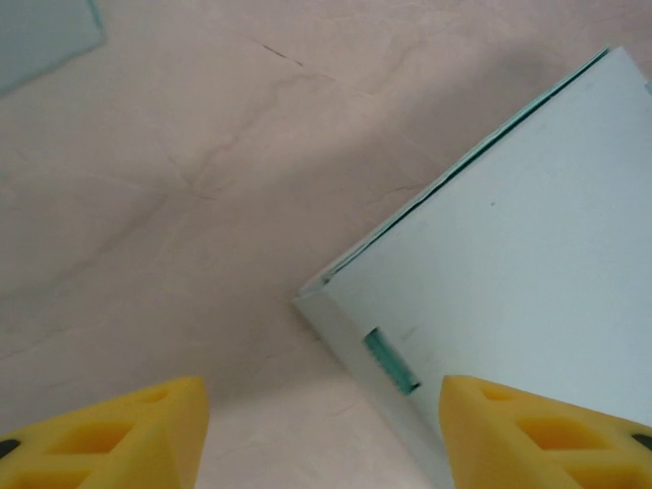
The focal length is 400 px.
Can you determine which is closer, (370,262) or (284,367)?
(370,262)

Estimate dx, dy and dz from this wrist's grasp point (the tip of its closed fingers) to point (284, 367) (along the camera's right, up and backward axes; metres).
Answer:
(-0.013, -0.008, -0.050)

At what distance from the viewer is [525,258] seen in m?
0.123

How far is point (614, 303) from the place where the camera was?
5.04 inches

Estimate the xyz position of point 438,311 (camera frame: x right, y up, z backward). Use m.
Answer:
(0.034, -0.019, -0.114)

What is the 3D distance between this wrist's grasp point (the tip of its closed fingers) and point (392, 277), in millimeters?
38

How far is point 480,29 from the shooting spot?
0.191 metres

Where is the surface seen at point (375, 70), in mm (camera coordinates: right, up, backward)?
(24, 76, -173)

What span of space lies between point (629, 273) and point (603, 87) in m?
0.068

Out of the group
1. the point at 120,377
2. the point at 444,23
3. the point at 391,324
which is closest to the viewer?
the point at 391,324

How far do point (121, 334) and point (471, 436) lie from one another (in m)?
0.111

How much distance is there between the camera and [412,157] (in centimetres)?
16.9

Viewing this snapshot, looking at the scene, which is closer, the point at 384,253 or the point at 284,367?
the point at 384,253

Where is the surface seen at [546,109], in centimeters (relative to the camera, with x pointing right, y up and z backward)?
(7.7, 4.7, -13.5)

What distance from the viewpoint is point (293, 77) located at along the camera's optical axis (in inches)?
6.44

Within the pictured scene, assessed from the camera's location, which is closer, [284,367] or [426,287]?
[426,287]

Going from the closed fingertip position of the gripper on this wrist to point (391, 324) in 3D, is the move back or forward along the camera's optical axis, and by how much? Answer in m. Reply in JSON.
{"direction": "forward", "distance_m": 0.017}

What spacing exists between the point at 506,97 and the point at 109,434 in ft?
0.657

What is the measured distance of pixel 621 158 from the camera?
13.9 centimetres

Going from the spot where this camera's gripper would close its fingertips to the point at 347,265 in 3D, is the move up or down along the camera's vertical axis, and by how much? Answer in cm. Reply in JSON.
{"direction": "up", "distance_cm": 3.0}

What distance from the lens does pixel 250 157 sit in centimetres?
15.4

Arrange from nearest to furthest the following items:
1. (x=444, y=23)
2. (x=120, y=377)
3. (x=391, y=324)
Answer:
1. (x=391, y=324)
2. (x=120, y=377)
3. (x=444, y=23)

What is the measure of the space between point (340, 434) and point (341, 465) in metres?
0.010

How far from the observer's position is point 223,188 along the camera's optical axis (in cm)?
14.9

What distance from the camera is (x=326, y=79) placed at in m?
0.167

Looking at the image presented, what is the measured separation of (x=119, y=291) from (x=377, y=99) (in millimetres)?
126
